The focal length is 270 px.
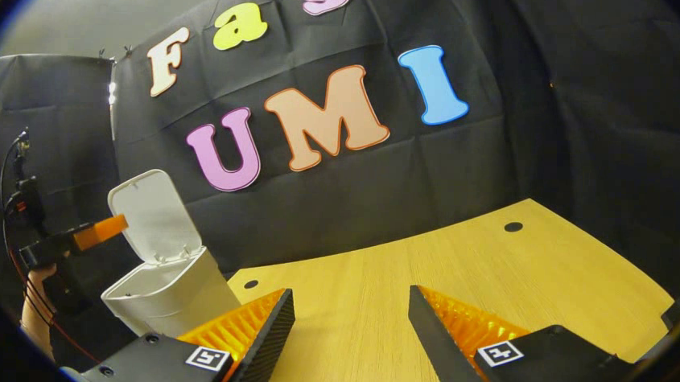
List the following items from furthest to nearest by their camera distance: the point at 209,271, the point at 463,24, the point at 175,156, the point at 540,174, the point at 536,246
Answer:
the point at 175,156 → the point at 540,174 → the point at 463,24 → the point at 536,246 → the point at 209,271

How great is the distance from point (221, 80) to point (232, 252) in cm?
81.3

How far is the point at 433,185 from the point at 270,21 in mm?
912

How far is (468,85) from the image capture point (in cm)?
73.2

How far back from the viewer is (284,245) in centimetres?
100.3

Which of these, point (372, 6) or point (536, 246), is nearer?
point (536, 246)

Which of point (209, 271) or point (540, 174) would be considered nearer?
point (209, 271)

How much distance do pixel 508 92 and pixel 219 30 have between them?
1140 mm

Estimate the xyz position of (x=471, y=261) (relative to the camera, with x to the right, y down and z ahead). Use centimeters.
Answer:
(33.7, 20.3, 59.7)

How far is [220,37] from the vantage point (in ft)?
2.70

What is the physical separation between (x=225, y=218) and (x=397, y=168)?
0.71 metres

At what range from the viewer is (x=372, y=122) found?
82.1 cm

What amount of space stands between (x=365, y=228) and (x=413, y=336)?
0.53 m

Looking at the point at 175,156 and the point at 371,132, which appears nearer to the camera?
the point at 371,132

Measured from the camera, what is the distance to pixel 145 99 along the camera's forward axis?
0.93 meters

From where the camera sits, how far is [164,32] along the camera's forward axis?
84.2 cm

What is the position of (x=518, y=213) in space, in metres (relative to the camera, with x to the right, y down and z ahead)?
(0.584, 0.078, 0.720)

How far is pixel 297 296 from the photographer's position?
0.74m

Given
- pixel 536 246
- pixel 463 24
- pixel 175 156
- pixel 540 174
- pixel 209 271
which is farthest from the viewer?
pixel 175 156

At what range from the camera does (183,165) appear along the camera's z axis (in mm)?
983

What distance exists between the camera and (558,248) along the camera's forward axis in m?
0.46

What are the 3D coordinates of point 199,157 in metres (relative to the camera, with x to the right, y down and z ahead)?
(-0.567, -0.160, 0.961)

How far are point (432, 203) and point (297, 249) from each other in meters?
0.54
